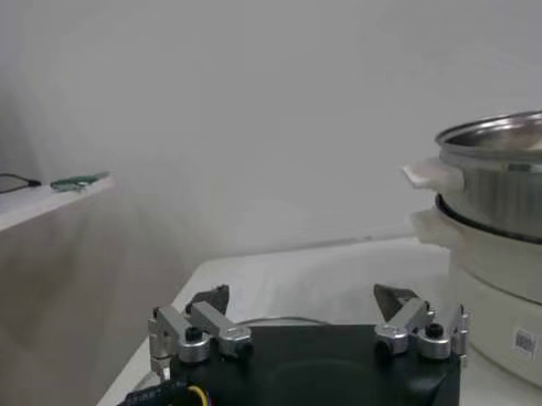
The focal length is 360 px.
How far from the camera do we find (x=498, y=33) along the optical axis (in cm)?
57.5

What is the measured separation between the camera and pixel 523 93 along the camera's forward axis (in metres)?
0.594

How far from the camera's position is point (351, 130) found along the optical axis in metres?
0.651

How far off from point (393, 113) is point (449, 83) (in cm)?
10.3

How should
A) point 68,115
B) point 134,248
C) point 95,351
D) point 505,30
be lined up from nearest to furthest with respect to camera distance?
point 505,30
point 68,115
point 134,248
point 95,351

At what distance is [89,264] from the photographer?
2.655ft

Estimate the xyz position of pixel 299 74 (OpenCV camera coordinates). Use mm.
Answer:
(51, -225, 637)

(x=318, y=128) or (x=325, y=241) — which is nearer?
(x=318, y=128)

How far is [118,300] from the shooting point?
825 mm

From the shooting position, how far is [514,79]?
0.591 metres

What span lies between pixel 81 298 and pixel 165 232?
277 mm

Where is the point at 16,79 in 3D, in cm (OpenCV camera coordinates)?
(-49.3, -23.7, 71.4)

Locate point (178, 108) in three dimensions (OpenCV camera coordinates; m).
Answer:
(-0.173, -0.176, 0.684)

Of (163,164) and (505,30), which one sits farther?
(163,164)

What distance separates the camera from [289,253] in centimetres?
70.9

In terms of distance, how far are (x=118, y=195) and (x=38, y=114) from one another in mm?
219

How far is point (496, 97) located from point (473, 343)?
440 millimetres

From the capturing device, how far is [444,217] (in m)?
0.350

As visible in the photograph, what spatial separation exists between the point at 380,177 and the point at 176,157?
0.392 m

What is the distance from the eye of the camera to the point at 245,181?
70.6 centimetres

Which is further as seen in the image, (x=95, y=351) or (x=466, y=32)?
(x=95, y=351)

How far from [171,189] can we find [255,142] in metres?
0.196

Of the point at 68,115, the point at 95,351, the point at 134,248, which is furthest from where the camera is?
the point at 95,351
